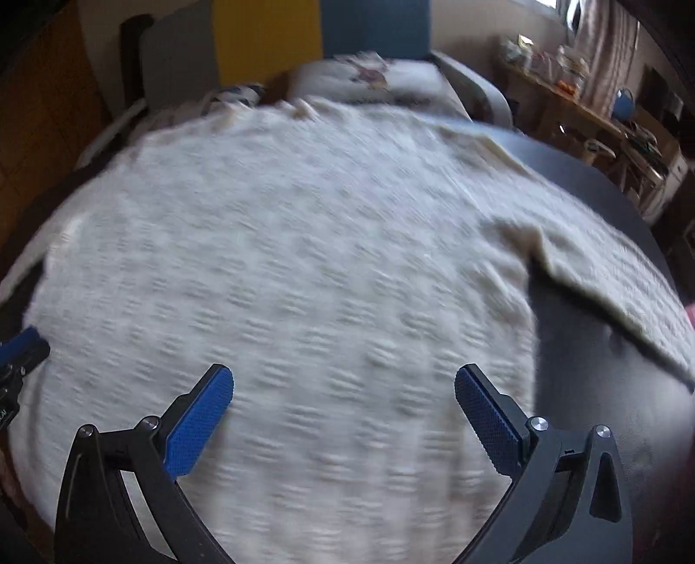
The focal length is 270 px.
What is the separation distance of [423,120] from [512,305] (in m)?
0.219

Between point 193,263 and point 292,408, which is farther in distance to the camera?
point 193,263

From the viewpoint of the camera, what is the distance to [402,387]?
0.391ft

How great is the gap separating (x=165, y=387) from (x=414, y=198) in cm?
19.6

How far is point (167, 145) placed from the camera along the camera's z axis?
25.7 cm

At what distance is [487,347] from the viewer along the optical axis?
0.126 m

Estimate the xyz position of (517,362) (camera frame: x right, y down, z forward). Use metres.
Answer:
(0.097, 0.039, 0.120)

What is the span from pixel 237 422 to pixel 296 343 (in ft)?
0.165

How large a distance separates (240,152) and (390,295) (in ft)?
0.637

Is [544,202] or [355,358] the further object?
[544,202]

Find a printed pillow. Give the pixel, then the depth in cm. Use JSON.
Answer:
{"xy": [369, 78], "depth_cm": 55.8}

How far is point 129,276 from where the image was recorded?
157 mm

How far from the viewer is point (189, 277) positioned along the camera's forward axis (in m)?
0.154

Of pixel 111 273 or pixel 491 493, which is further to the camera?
pixel 111 273

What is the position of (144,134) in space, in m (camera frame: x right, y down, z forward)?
(-0.637, -0.507, 0.573)

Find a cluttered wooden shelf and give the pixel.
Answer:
[577,108]

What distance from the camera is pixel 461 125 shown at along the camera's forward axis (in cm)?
27.4

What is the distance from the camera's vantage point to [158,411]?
0.359 feet

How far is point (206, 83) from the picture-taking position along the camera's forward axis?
679 mm
